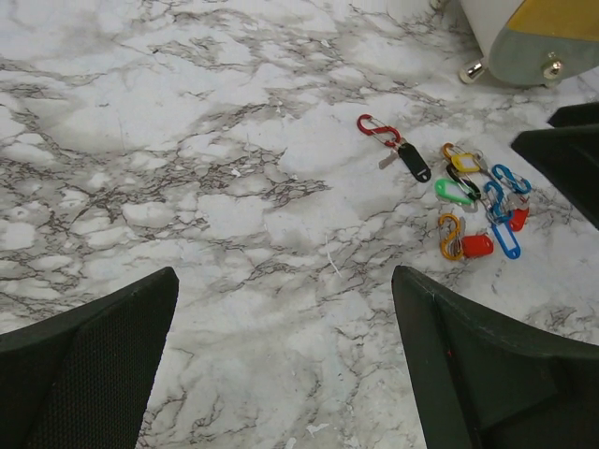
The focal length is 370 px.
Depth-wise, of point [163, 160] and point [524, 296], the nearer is point [163, 160].
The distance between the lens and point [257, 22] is 40 cm.
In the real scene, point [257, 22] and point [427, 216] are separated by 28 cm, point to point.
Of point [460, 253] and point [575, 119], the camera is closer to point [575, 119].
